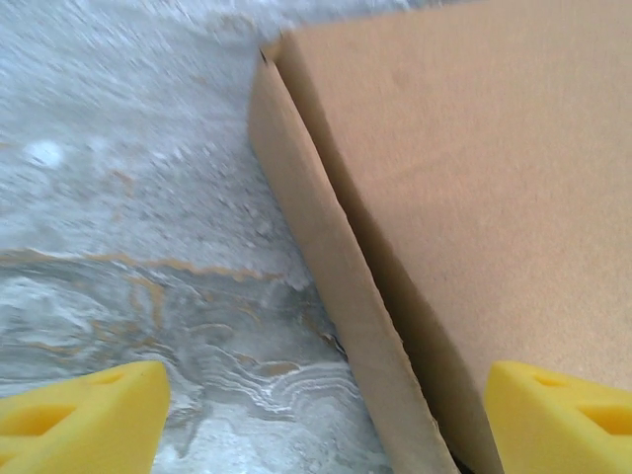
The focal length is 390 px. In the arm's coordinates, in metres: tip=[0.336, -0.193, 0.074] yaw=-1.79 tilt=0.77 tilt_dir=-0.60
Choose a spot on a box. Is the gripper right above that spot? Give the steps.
Box: pixel (474, 197)
Going straight down, the gripper lands at: (271, 366)
Gap right in the picture ≈ 0.051 m
Gap up in the picture ≈ 0.054 m
Picture right, in the arm's axes = (cos(yaw), sin(yaw)) = (cos(-1.79), sin(-1.79)) = (-0.217, -0.976)
Picture up, in the arm's axes = (-sin(yaw), cos(yaw)) = (0.976, -0.217)
Move = gap right * picture right + gap up * picture up = 0.051 * (-0.217, -0.976) + 0.054 * (0.976, -0.217) = (0.042, -0.061) m
Goal = tip + move = (0.336, -0.193) + (0.042, -0.061) = (0.378, -0.254) m
Distance to move = sqrt(0.042^2 + (-0.061)^2) = 0.074 m
Lined up (within 0.02 m)? 0.074 >= 0.02, so no
